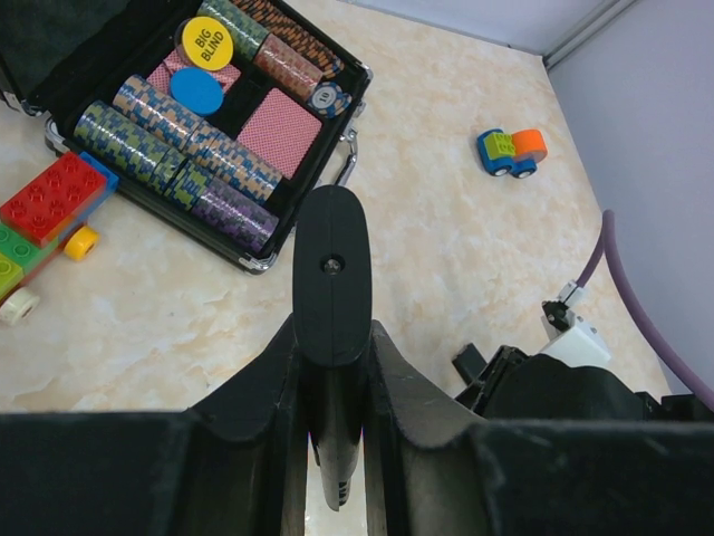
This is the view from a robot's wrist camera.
Find the distance between the toy brick vehicle at (21, 240) and the remote control at (331, 262).

0.310 m

Tell me the distance from the camera to the spot at (283, 216).

0.433 m

I'd like to know the distance between the spot at (500, 132) and the spot at (690, 32).

0.351 m

